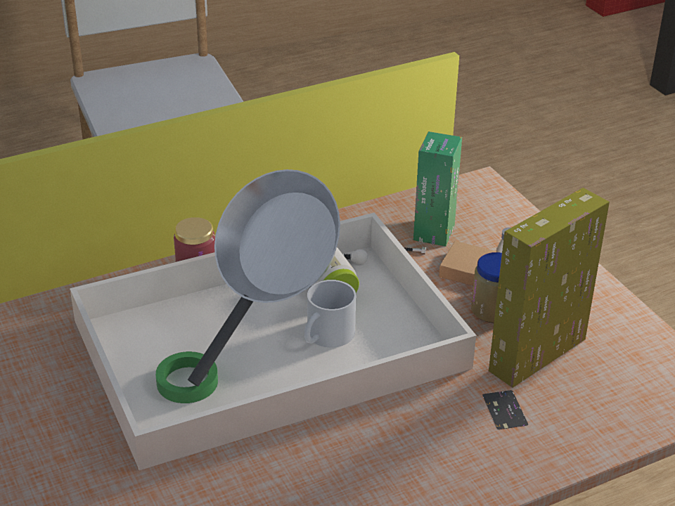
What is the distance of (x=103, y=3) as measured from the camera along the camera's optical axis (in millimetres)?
3494

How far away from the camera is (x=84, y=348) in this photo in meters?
2.15

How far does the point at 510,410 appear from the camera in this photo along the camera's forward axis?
6.675 ft

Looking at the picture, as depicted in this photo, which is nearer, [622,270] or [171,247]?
[171,247]

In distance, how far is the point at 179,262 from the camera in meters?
2.23

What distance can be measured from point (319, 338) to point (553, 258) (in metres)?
0.44

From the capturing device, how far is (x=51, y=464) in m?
1.93

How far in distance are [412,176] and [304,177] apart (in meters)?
0.73

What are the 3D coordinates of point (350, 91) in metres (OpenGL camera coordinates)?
(0.027, 0.341, -2.574)

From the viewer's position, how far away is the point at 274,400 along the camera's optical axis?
6.419ft

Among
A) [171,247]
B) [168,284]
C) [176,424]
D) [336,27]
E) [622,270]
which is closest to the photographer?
[176,424]

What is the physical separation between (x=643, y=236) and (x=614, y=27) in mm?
1455

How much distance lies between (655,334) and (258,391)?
0.73 metres

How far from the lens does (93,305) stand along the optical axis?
7.196ft

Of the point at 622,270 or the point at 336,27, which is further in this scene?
the point at 336,27

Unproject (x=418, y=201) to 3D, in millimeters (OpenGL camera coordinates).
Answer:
(156, 100, -2362)

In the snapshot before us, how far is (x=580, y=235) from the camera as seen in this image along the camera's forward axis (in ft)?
6.53
